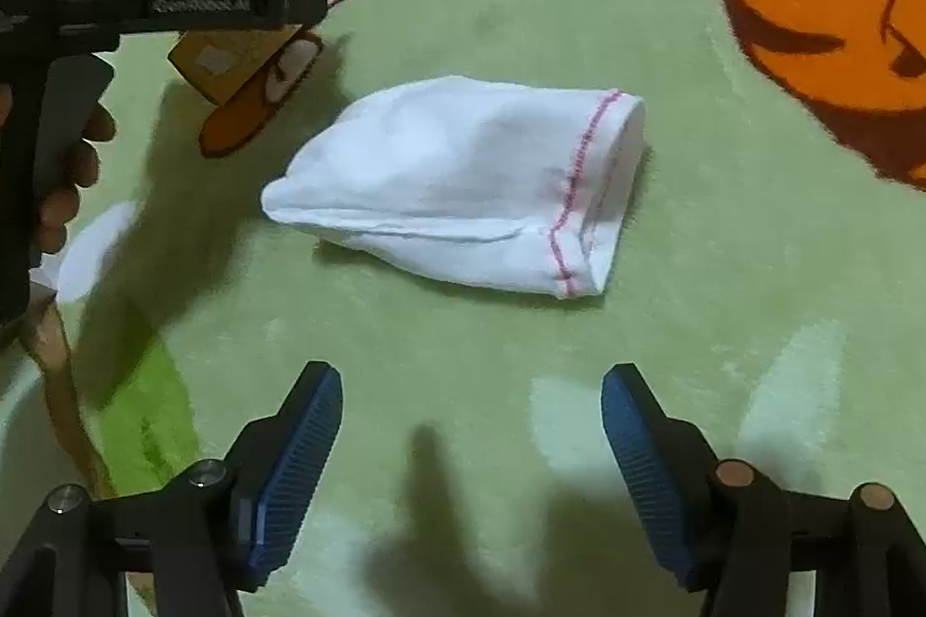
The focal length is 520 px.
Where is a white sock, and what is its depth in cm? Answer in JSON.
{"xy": [470, 181], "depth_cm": 16.4}
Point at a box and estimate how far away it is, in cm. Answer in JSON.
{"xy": [226, 63], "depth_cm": 24.3}
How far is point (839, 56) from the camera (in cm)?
18.0
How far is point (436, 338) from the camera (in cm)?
18.2
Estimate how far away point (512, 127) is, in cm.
15.9
